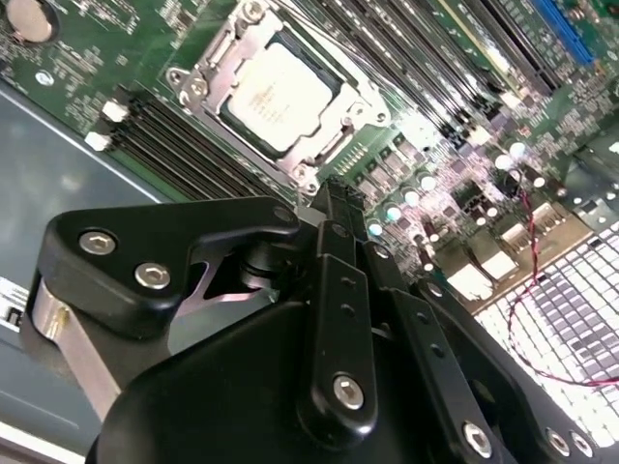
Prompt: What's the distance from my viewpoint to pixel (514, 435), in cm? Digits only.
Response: 8.0

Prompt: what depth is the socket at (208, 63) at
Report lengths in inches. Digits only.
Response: 7.4

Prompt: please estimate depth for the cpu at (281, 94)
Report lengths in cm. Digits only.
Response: 19.2

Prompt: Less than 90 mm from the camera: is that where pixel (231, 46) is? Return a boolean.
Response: false

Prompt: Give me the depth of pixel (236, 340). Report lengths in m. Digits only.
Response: 0.071

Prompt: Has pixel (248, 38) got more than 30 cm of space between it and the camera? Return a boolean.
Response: false

